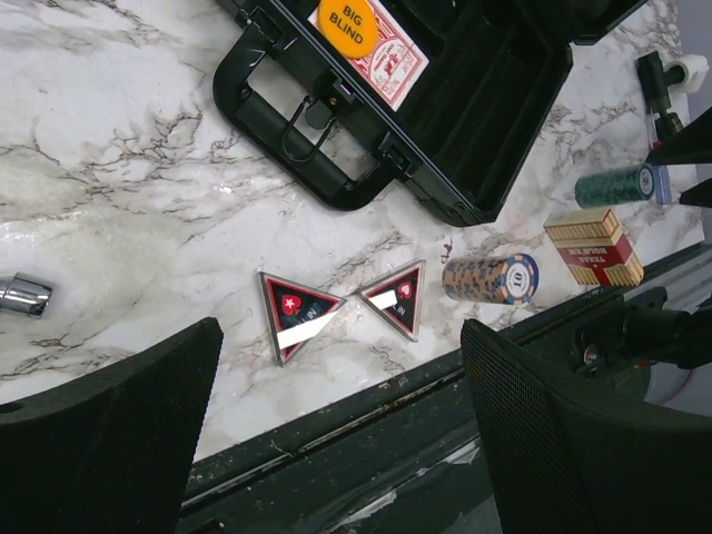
How far is the yellow button at (347, 21) in front of your fingers, counting only the direction they point? Use inches.
=> 10.1
